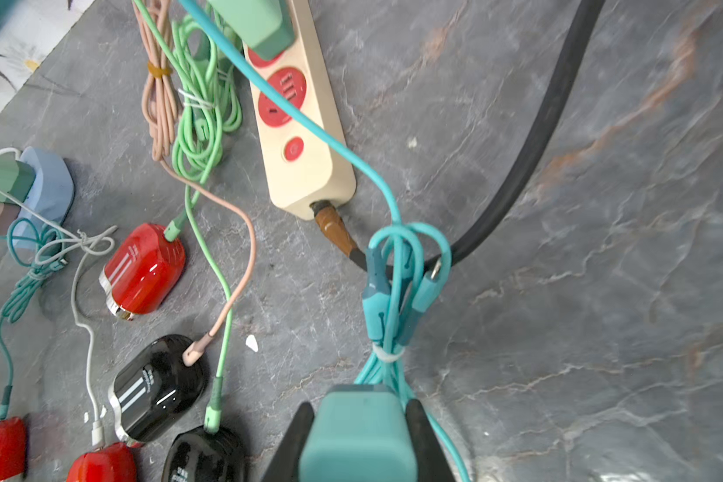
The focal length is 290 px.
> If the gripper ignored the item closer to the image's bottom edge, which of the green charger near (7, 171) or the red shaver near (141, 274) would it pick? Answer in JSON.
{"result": "the green charger"}
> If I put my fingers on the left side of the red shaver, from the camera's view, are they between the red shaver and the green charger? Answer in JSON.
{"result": "yes"}
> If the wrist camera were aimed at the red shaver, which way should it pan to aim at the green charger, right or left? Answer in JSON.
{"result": "left"}
